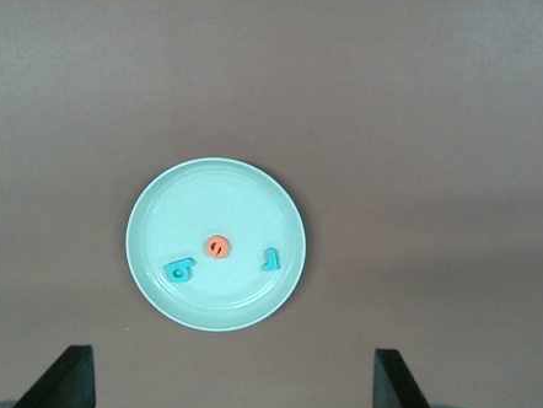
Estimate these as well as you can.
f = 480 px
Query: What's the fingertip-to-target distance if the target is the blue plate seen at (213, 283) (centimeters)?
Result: 39.5 cm
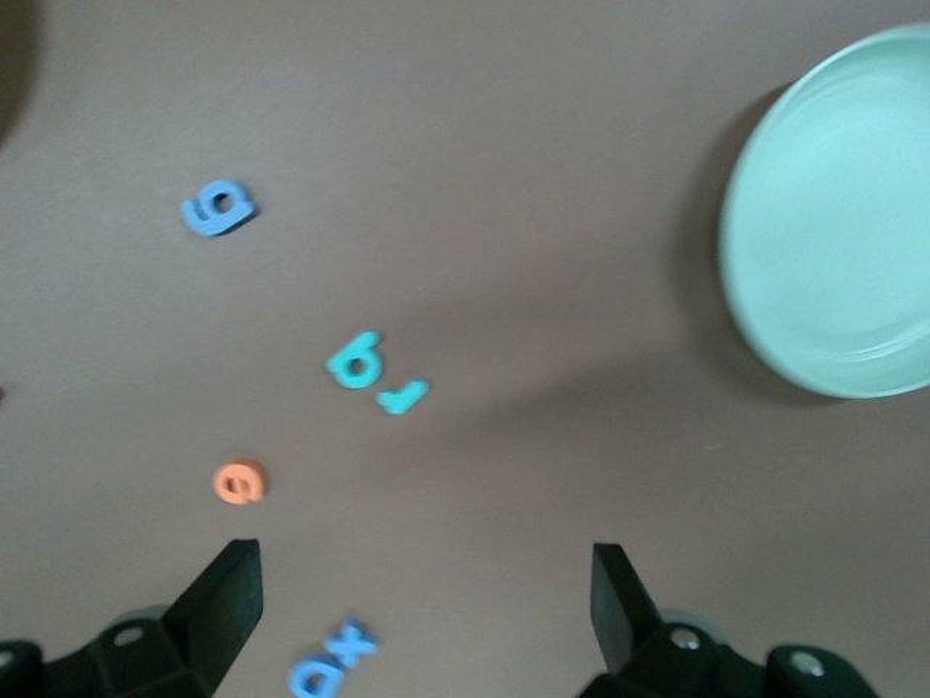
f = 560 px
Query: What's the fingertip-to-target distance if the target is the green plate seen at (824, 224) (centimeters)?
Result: 30.3 cm
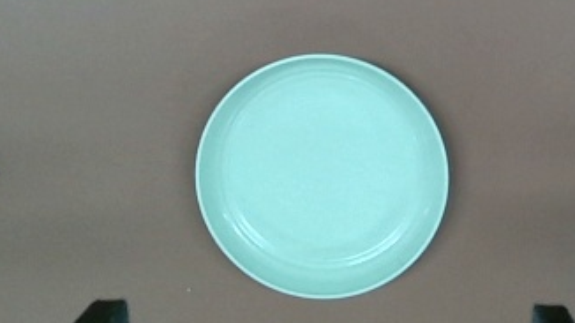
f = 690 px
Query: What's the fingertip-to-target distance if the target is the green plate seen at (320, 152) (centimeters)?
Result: 39.0 cm
